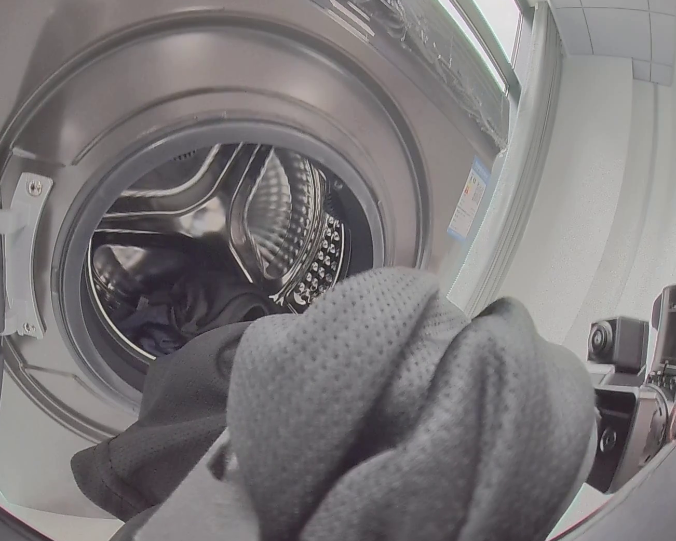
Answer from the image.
How far is point x=186, y=108 from where the picture was taken? Tell me briefly. Answer: Approximately 5.5 inches.
What depth does the camera see point x=521, y=180 at? Tell me briefly. Answer: Depth: 67.0 inches.
Find the depth of point x=227, y=48. Tell me briefly. Answer: Point x=227, y=48 sits about 5.3 inches away.
What's the distance to point x=111, y=276 from the camera position? Tell me briefly. Answer: The depth is 15.1 inches.
what depth is point x=182, y=167 at
Tell me briefly. Answer: Somewhere near 14.7 inches.
Work out how far point x=378, y=136 is from point x=182, y=167. Tell me briefly. Answer: I'd say 12.9 inches.
